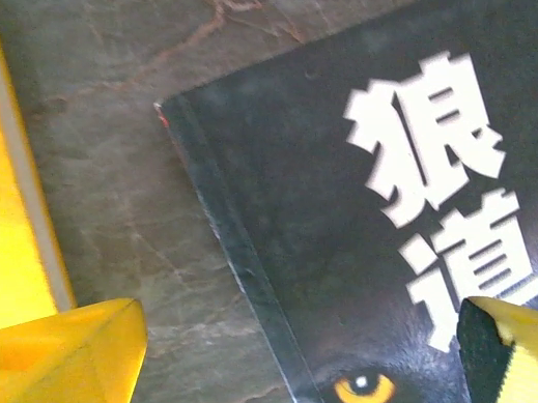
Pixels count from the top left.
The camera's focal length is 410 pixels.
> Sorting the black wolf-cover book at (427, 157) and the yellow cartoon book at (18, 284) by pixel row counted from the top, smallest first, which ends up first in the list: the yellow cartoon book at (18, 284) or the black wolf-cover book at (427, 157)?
the black wolf-cover book
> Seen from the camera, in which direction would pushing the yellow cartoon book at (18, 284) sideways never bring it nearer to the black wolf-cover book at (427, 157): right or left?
left
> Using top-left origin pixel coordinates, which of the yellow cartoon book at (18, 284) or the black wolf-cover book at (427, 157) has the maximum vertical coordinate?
the yellow cartoon book
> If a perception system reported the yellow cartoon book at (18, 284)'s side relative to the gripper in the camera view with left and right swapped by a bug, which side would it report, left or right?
right
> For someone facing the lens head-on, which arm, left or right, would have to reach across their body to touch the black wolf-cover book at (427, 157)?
right
